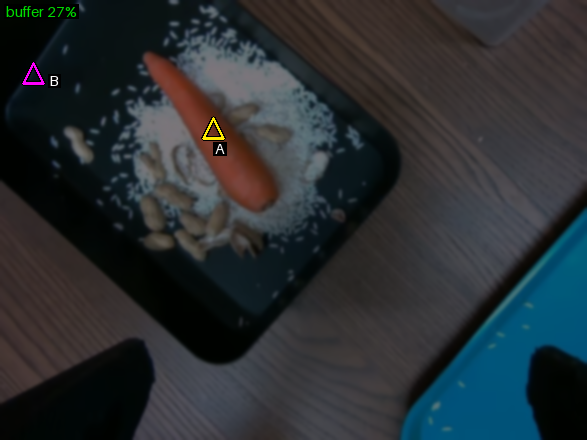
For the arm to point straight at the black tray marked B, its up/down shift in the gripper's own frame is 4.3 centimetres up.
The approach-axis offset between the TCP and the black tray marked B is 23.1 centimetres.
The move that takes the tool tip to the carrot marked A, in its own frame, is 7.8 centimetres left, 1.6 centimetres up and 17.3 centimetres forward.
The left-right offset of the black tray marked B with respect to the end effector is 22.3 centimetres left.
